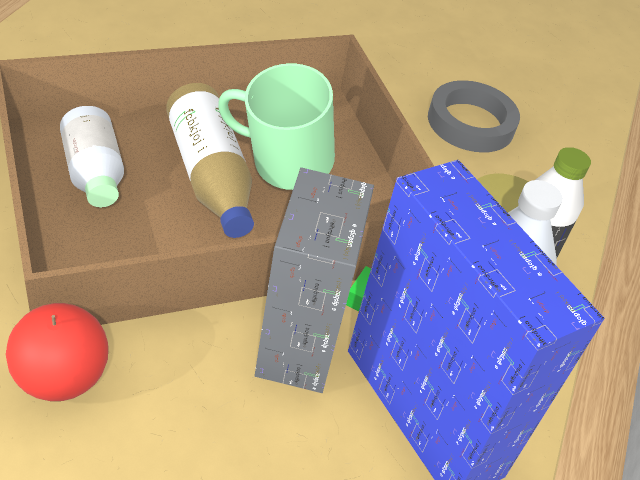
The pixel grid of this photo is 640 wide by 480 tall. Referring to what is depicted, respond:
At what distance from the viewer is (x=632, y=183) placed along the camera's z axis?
2174 mm

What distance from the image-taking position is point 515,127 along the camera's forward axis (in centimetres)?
100.0

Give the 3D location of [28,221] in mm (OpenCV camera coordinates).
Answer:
(-282, -18, 819)

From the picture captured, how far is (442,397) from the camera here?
64.6cm

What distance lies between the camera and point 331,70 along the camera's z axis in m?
1.01

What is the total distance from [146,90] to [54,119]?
4.12 inches

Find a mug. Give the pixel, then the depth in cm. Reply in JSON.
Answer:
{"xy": [286, 107], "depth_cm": 88.5}

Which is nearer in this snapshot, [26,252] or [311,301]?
[311,301]

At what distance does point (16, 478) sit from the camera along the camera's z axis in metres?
0.65

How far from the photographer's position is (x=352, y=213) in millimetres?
652

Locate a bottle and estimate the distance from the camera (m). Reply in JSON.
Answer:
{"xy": [92, 154], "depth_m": 0.820}

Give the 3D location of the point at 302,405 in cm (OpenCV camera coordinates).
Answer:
(-1.5, 14.2, 72.5)

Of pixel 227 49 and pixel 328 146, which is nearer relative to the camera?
pixel 328 146

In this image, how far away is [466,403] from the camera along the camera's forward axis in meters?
0.62

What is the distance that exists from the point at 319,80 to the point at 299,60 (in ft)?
0.54

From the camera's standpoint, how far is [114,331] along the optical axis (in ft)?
2.46

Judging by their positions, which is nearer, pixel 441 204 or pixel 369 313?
pixel 441 204

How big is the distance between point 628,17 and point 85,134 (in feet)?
2.79

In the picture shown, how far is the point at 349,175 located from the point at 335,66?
0.16m
